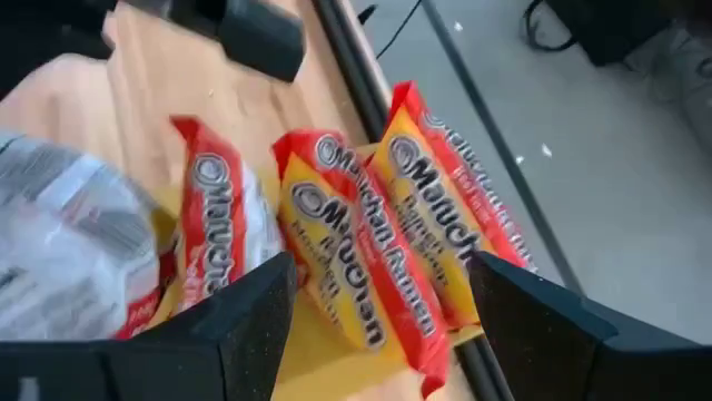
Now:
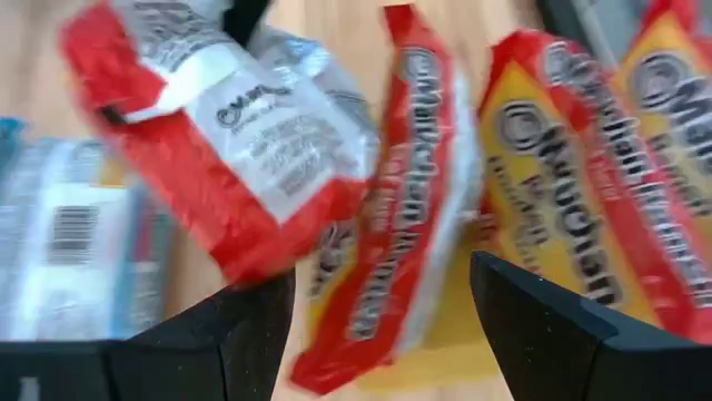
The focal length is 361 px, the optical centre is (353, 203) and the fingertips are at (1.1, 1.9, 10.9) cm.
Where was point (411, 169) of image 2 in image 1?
[208, 269]
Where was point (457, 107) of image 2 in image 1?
[248, 203]
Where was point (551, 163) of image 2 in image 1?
[336, 227]
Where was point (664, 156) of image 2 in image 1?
[415, 211]
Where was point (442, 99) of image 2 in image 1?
[233, 198]
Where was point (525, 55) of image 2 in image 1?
[301, 149]
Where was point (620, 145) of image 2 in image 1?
[373, 219]
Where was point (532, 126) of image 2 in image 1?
[317, 199]
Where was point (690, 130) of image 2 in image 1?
[426, 193]
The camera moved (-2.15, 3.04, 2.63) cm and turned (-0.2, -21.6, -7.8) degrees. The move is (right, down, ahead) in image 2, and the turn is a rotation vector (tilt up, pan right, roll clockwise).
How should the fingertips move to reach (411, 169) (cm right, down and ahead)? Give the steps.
Same point in image 1: (208, 269)
Lens distortion: small
Without the rotation = (208, 269) rotated by (0.2, 21.6, 7.8) degrees = (344, 253)
Parallax in y = 253 - 169 = 84 px
Pixels from centre = 253 - 203 = 50 px
Depth = (focal length × move down - pixels from centre × move ahead) / parallax = (361 × 3.04 - 50 × 2.63) / 84 = (1097.44 - 131.5) / 84 = 965.94 / 84 = 11.5 cm
Right of the camera = (x - centre x) × depth / focal length = (411 - 353) × 11.5 / 361 = 1.8 cm
Down from the camera = (y - centre y) × depth / focal length = (169 - 203) × 11.5 / 361 = -1.1 cm
Offset = (right, down, depth) - fingertips = (1.8, -1.1, 11.5) - (1.1, 1.9, 10.9) = (0.7, -3.0, 0.6) cm
Between the fingers? no
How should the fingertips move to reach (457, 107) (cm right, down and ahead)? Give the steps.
Same point in image 1: (248, 203)
Lens distortion: small
Without the rotation = (248, 203) rotated by (0.2, 21.6, 7.8) degrees = (388, 197)
Parallax in y = 197 - 107 = 90 px
Pixels from centre = 197 - 203 = -6 px
Depth = (focal length × move down - pixels from centre × move ahead) / parallax = (361 × 3.04 - (-6) × 2.63) / 90 = (1097.44 - (-15.78)) / 90 = 1113.22 / 90 = 12.4 cm
Right of the camera = (x - centre x) × depth / focal length = (457 - 353) × 12.4 / 361 = 3.6 cm
Down from the camera = (y - centre y) × depth / focal length = (107 - 203) × 12.4 / 361 = -3.3 cm
Offset = (right, down, depth) - fingertips = (3.6, -3.3, 12.4) - (1.1, 1.9, 10.9) = (2.5, -5.2, 1.5) cm
Between the fingers? no
